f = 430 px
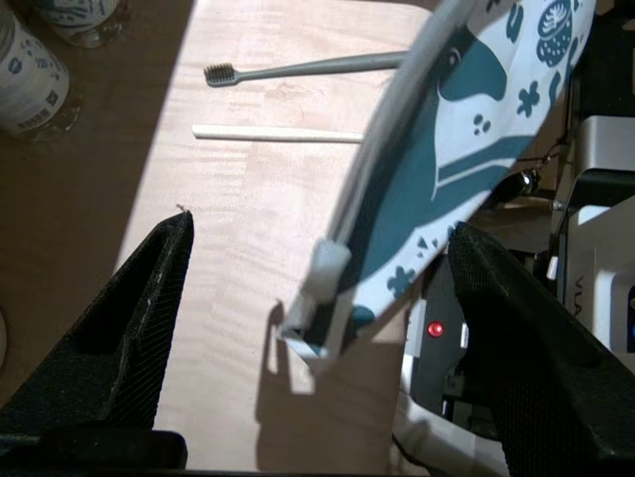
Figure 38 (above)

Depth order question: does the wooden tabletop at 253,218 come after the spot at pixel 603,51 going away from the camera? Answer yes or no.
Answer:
no
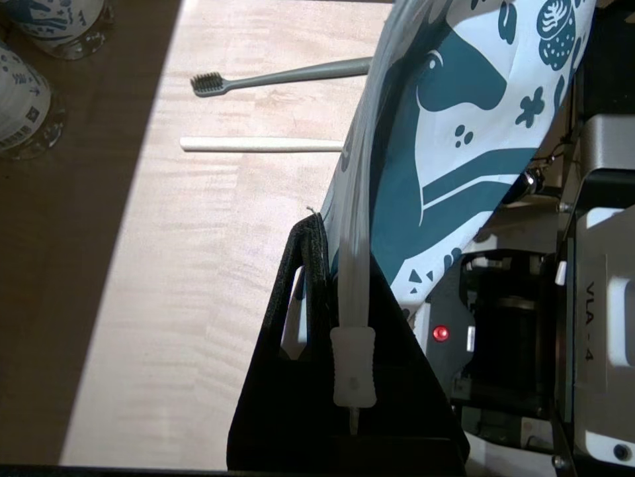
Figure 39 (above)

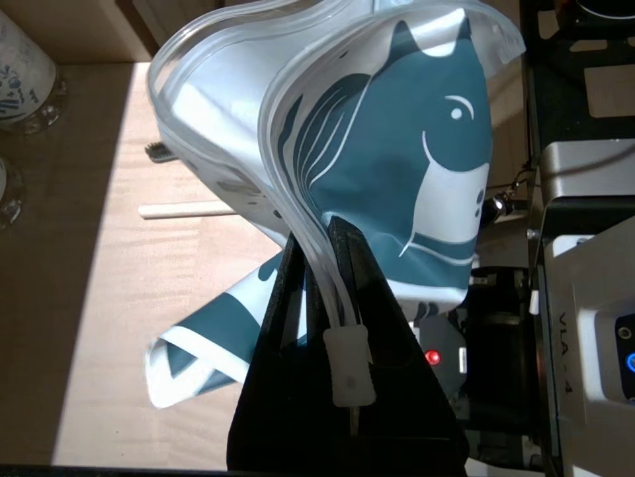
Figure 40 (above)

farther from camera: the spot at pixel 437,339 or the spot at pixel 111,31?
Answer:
the spot at pixel 437,339
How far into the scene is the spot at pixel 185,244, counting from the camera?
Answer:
299 mm
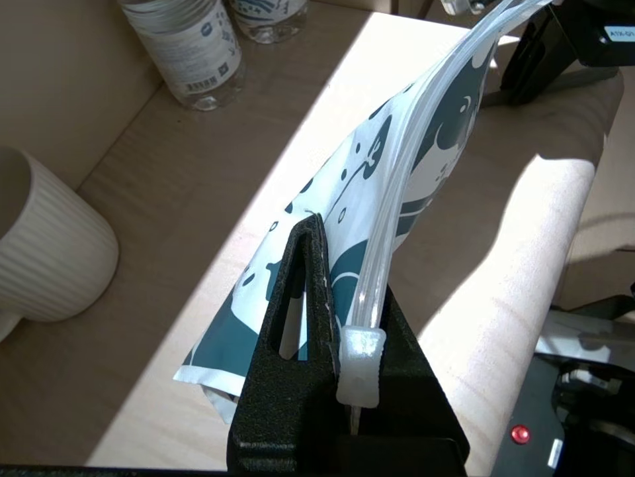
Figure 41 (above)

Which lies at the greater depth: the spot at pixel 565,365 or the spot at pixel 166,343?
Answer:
the spot at pixel 565,365
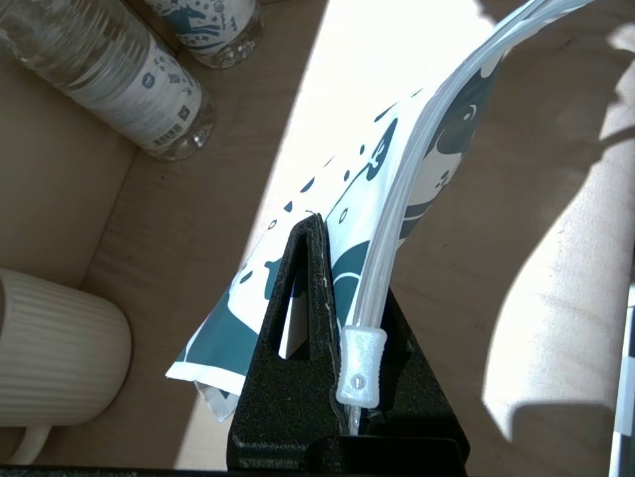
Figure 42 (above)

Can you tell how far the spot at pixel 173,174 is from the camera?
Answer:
347 mm
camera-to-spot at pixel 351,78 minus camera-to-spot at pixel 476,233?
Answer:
72 mm
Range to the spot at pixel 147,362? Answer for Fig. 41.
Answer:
277 mm
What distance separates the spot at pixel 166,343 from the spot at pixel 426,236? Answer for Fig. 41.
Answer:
187 mm
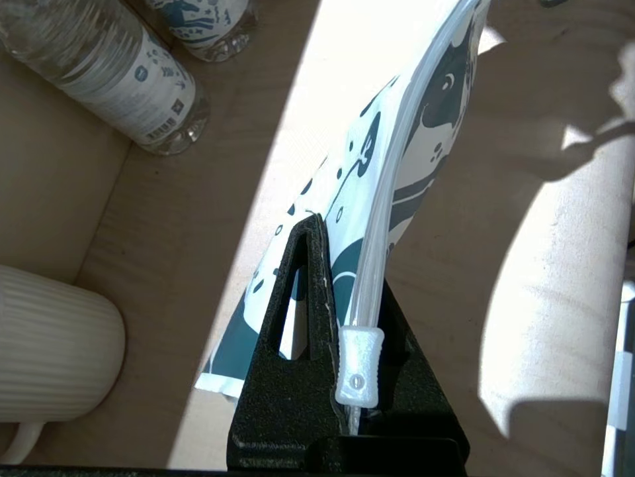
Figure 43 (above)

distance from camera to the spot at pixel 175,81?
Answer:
303 mm
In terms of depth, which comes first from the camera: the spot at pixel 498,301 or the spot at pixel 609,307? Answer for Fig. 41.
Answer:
the spot at pixel 498,301
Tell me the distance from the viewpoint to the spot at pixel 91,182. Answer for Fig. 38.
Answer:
322 mm
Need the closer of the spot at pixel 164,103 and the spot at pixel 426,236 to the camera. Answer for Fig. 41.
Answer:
the spot at pixel 426,236
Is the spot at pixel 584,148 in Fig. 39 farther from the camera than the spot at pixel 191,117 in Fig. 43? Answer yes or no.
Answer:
yes
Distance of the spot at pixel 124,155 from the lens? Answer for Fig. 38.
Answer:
326 mm
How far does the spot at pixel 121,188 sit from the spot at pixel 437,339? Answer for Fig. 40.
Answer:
608 mm
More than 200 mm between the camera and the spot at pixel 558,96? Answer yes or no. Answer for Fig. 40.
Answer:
yes
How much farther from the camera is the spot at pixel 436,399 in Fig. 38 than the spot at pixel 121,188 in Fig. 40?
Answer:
434 mm
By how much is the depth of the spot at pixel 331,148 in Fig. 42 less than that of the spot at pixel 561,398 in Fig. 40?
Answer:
59 mm
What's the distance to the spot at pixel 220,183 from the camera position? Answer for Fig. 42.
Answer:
322 mm
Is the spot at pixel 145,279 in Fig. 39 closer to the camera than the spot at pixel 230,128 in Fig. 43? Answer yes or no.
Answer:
yes
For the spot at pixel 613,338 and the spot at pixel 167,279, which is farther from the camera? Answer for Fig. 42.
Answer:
the spot at pixel 167,279
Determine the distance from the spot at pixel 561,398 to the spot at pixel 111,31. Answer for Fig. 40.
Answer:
449 mm
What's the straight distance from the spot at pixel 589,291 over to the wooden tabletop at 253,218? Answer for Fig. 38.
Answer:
269 mm
